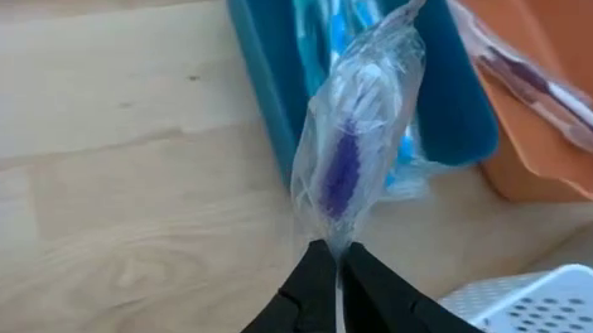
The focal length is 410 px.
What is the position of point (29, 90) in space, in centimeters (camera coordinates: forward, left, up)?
(25.2, 16.4, 4.7)

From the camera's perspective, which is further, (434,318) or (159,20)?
(159,20)

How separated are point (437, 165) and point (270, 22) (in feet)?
0.543

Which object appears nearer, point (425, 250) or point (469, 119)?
point (469, 119)

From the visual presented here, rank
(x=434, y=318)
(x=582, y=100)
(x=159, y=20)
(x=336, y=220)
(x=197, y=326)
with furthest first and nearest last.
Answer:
1. (x=582, y=100)
2. (x=159, y=20)
3. (x=197, y=326)
4. (x=336, y=220)
5. (x=434, y=318)

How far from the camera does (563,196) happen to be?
24.9 centimetres

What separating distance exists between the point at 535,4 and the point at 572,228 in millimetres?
190

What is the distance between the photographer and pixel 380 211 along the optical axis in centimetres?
28.8

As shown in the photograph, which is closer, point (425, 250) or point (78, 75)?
point (78, 75)

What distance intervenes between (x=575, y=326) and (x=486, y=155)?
112mm

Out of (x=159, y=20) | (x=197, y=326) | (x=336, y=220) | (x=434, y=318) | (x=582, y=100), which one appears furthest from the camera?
(x=582, y=100)

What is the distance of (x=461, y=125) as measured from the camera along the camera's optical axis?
0.263 m

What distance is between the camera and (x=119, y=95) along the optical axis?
0.265 meters

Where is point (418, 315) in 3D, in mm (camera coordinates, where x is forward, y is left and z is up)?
(65, -20, -24)

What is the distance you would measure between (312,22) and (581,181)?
23.2 cm

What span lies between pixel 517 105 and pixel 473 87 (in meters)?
0.108

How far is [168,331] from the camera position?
23.9 centimetres

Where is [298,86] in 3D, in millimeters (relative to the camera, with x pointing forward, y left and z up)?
(289, -1, 56)

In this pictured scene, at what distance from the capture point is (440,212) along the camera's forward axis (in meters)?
0.299

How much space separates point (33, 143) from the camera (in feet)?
0.807

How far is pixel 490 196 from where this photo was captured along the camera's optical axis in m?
0.311

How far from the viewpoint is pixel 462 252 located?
29.5 centimetres

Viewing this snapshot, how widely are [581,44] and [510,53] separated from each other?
0.064 m
